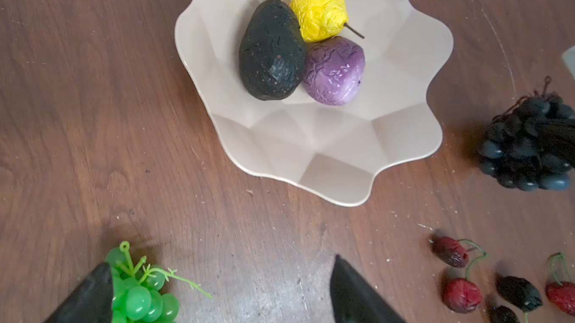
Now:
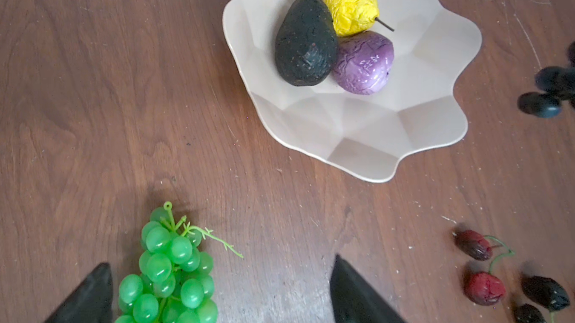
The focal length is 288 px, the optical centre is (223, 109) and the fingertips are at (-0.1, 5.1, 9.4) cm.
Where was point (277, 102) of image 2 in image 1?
[242, 120]
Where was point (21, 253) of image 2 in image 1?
out of view
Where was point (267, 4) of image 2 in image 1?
[228, 10]
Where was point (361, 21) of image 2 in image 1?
[330, 27]
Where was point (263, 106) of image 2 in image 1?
[225, 128]
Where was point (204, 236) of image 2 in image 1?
[167, 277]
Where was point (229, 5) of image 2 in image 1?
[182, 15]
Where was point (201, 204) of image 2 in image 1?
[164, 237]
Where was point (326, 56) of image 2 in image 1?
[293, 68]
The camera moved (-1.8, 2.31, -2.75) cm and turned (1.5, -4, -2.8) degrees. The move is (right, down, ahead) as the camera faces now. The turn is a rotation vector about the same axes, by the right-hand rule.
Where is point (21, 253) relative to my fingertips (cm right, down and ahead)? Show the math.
In image 1: out of view, so can't triangulate
Depth by eye: about 24.9 cm
Right of the camera: about -17.5 cm
Down from the camera: about 11.6 cm
Offset = (right, down, depth) - fingertips = (-17.5, 11.6, 24.9) - (-0.1, 5.1, 9.4) = (-17.4, 6.5, 15.5) cm
Is that point where the fingertips would close? no
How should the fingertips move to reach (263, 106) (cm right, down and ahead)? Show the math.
In image 1: (225, 128)
Lens distortion: small
Corrected for the turn = (225, 128) rotated by (-1.5, 4, 2.8) degrees = (244, 136)
Shift in y = 136 - 106 = 30 px
Pixels from centre = 136 - 109 = 27 px
Depth = (focal length * move down - pixels from centre * move ahead) / shift = (288 * 2.31 - 27 * (-2.75)) / 30 = (665.28 - (-74.25)) / 30 = 739.53 / 30 = 24.7 cm
Right of the camera = (x - centre x) * depth / focal length = (263 - 223) * 24.7 / 288 = 3.4 cm
Down from the camera = (y - centre y) * depth / focal length = (106 - 109) * 24.7 / 288 = -0.3 cm
Offset = (right, down, depth) - fingertips = (3.4, -0.3, 24.7) - (-0.1, 5.1, 9.4) = (3.5, -5.4, 15.3) cm
Is that point where the fingertips would close? no
